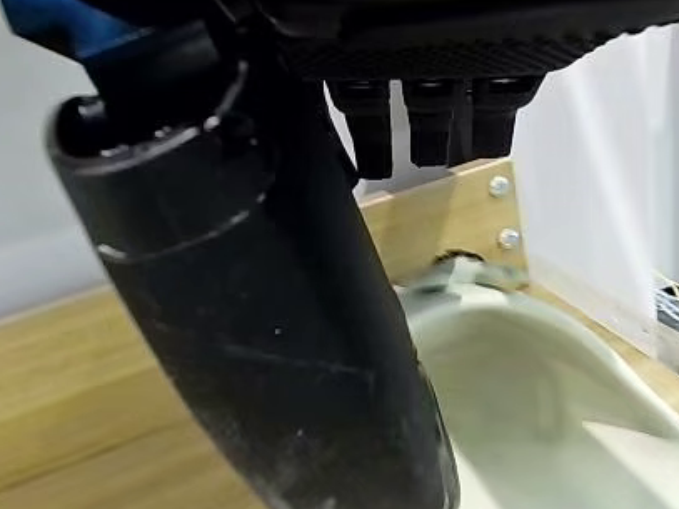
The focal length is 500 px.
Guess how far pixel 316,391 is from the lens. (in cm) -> Pixel 316,391 has a depth from the camera of 6.6 cm.
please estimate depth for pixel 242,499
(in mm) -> Pixel 242,499 lies at roughly 246 mm from the camera.
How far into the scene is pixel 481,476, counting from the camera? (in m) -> Pixel 481,476 is at a depth of 0.180 m.
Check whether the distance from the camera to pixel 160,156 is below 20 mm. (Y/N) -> N
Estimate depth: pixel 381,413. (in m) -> The camera sees pixel 381,413 at a depth of 0.071 m.
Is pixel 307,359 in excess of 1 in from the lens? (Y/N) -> Y
